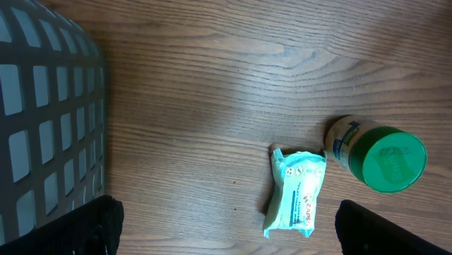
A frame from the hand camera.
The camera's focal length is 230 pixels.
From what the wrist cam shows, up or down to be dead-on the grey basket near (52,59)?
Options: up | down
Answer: up
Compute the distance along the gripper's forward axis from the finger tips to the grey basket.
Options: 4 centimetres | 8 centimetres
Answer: 8 centimetres
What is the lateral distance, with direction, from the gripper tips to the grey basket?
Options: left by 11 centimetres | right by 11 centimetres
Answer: left by 11 centimetres
